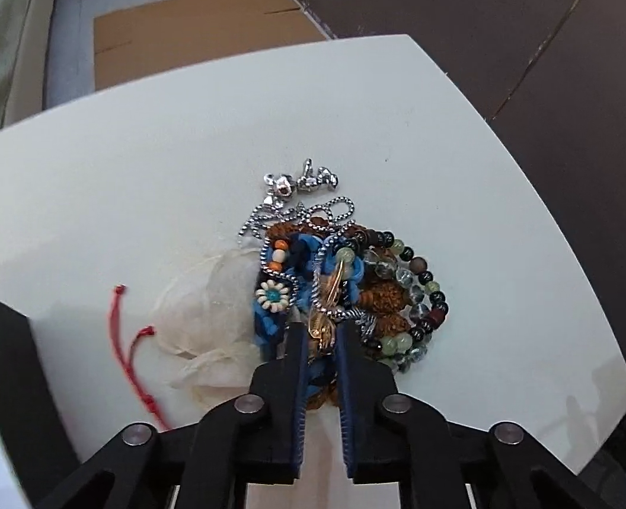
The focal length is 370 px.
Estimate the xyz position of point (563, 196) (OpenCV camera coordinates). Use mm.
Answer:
(433, -95, 519)

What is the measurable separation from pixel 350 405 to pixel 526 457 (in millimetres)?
44

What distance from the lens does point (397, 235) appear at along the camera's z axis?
0.656 ft

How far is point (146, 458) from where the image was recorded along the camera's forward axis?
0.06 m

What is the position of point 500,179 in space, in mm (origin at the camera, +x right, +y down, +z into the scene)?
(132, -52, 229)

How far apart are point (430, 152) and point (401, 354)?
0.14m

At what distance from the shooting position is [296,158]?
211mm

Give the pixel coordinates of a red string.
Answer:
(128,368)

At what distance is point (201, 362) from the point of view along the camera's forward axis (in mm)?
136

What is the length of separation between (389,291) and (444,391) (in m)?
0.06

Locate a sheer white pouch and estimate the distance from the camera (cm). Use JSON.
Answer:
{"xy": [210, 318], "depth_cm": 14.1}

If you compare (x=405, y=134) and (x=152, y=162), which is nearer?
(x=152, y=162)

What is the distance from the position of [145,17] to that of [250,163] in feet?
3.66

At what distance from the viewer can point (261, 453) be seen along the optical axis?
69 millimetres

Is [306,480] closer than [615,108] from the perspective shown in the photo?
Yes

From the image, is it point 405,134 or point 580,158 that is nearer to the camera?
point 405,134

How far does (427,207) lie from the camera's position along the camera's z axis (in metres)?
0.21

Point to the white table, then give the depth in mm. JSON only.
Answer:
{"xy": [139, 182], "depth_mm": 187}

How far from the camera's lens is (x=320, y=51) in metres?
0.26

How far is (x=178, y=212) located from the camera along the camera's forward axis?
0.18 m
